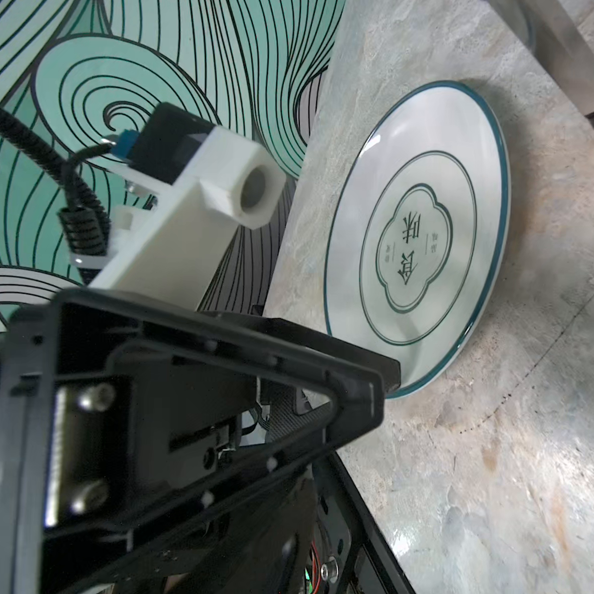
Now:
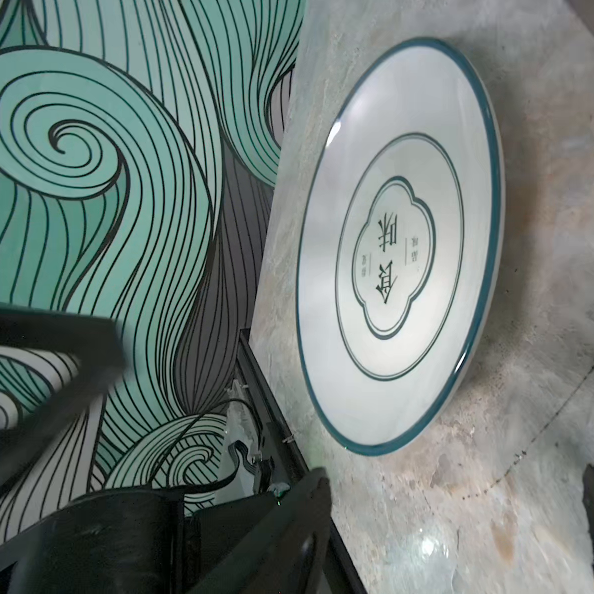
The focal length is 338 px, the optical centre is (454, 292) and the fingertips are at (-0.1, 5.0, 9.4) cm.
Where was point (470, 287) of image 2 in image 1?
[479, 275]
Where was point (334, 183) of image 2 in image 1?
[366, 184]
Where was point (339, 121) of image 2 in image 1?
[376, 134]
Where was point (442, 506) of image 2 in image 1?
[443, 441]
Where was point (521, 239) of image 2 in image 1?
[518, 242]
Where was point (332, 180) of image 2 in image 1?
[365, 181]
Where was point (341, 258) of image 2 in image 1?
[366, 245]
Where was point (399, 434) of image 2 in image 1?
[409, 385]
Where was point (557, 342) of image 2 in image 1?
[538, 316]
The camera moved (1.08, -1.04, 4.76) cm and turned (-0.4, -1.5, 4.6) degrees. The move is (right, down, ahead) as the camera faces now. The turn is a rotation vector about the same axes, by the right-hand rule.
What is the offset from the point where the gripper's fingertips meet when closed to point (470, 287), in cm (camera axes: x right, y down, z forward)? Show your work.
Same point in image 1: (479, 275)
Lens distortion: small
Without the rotation = (479, 275) rotated by (0.4, 1.5, -4.6) degrees = (486, 270)
Parallax in y = 270 - 287 = -17 px
Pixels from centre = 270 - 292 = -22 px
Depth = (focal length * move down - pixels from centre * move ahead) / parallax = (338 * (-1.04) - (-22) * 4.76) / (-17) = (-351.52 - (-104.72)) / (-17) = -246.8 / (-17) = 14.5 cm
Right of the camera = (x - centre x) * depth / focal length = (470 - 454) * 14.5 / 338 = 0.7 cm
Down from the camera = (y - centre y) * depth / focal length = (287 - 292) * 14.5 / 338 = -0.2 cm
Offset = (right, down, depth) - fingertips = (0.7, -0.2, 14.5) - (-0.1, 5.0, 9.4) = (0.8, -5.2, 5.1) cm
Would closing now pinch that exact spot? no
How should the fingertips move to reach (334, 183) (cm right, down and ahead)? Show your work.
Same point in image 1: (366, 184)
Lens distortion: small
Without the rotation = (366, 184) rotated by (0.4, 1.5, -4.6) degrees = (367, 189)
Parallax in x = 367 - 334 = 33 px
Pixels from centre = 367 - 454 = -87 px
Depth = (focal length * move right - pixels from centre * move ahead) / parallax = (338 * 1.08 - (-87) * 4.76) / 33 = (365.04 - (-414.12)) / 33 = 779.16 / 33 = 23.6 cm
Right of the camera ≈ -8.5 cm
Down from the camera ≈ -7.2 cm
Offset = (right, down, depth) - fingertips = (-8.5, -7.2, 23.6) - (-0.1, 5.0, 9.4) = (-8.4, -12.2, 14.2) cm
Would closing now pinch that exact spot? no
